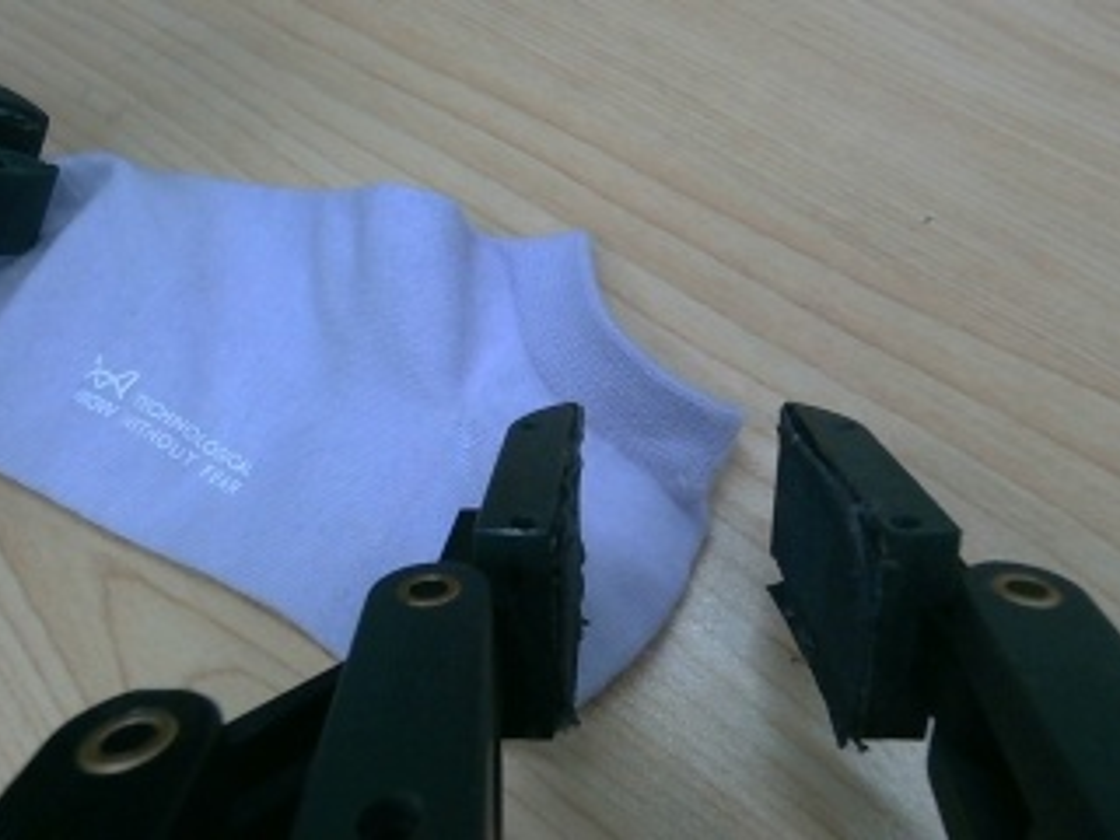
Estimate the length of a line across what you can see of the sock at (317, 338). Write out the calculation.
Real size ~ 8.0 cm
Opposite edges: (247, 592), (359, 191)
Size in pixels = sqrt((359 - 247)**2 + (592 - 191)**2) = 416 px
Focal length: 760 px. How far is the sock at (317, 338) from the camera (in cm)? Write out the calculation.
Depth = focal length * real size / size in pixels = 760 * 8.0 / 416 = 14.6 cm
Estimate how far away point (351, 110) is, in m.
0.190
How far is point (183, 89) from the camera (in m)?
0.203
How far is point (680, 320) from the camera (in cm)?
14.8
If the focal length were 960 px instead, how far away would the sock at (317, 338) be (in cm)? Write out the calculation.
Depth = focal length * real size / size in pixels = 960 * 8.0 / 416 = 18.5 cm
